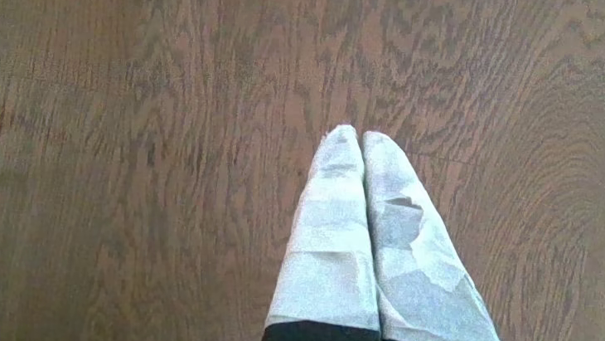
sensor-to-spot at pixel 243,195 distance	21.7 inches
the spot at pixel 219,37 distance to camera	21.5 inches
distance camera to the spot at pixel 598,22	21.3 inches
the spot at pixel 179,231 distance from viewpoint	21.8 inches
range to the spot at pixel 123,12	21.5 inches
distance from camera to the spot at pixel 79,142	21.7 inches
